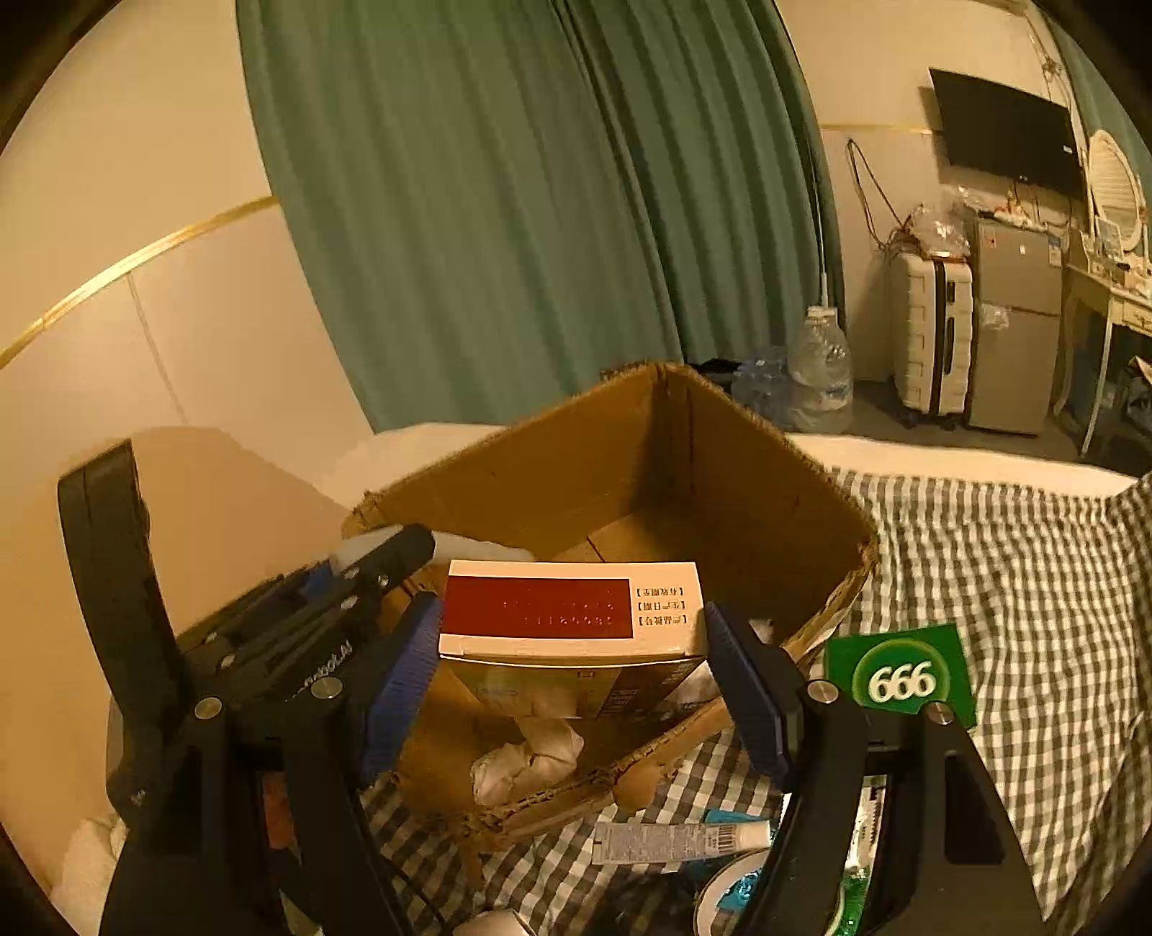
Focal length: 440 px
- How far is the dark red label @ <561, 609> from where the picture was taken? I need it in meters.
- 0.110 m.
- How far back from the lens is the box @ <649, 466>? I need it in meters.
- 0.388 m.
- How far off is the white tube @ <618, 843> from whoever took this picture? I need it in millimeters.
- 214 mm.
